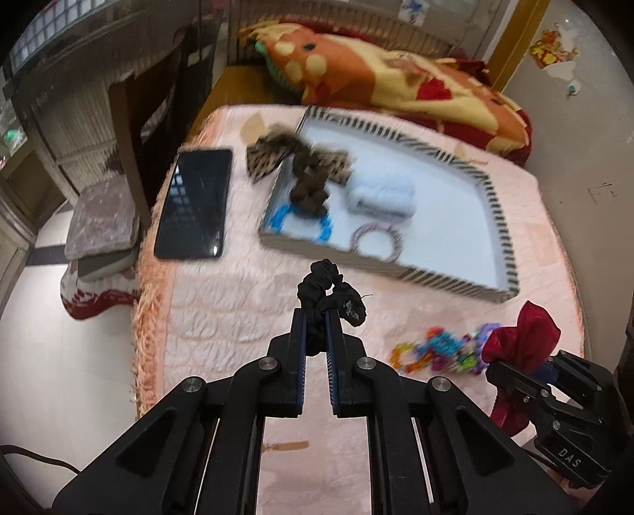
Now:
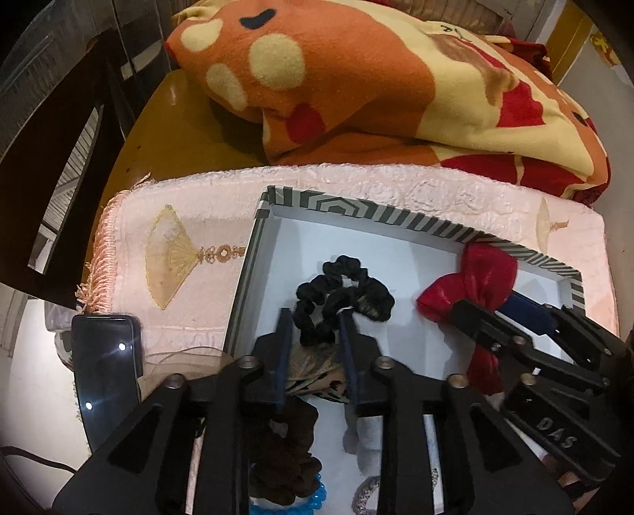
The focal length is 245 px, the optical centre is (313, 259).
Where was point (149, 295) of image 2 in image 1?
[241, 143]
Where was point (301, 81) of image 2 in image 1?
[324, 73]
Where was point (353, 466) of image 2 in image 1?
[344, 217]
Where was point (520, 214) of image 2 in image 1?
[436, 144]
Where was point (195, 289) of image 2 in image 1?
hidden
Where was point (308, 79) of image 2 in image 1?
[326, 72]
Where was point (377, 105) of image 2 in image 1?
[351, 85]
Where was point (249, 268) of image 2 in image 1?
[300, 126]
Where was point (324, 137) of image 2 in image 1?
[329, 100]
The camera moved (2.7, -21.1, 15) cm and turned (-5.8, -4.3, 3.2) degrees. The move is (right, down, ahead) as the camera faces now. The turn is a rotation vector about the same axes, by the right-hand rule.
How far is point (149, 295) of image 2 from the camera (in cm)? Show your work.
Same point in image 1: (241, 143)
Lens distortion: too large to triangulate
Depth by eye ~ 14.1 cm
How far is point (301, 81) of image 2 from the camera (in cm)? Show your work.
Same point in image 1: (324, 73)
Lens distortion: too large to triangulate
Depth by eye ~ 10.7 cm
